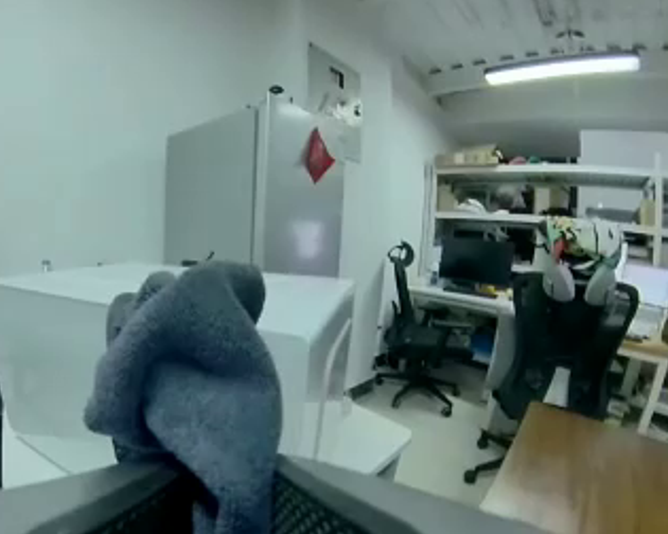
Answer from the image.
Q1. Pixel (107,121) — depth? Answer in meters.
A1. Close to 1.022 m.

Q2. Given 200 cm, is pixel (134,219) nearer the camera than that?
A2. yes

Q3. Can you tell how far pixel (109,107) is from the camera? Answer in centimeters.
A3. It's roughly 101.9 cm from the lens.

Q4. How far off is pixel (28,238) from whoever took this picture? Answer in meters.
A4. I'd say 0.822 m.

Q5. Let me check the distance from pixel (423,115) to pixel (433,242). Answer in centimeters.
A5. Looks like 125.8 cm.

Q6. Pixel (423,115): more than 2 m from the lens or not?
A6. yes

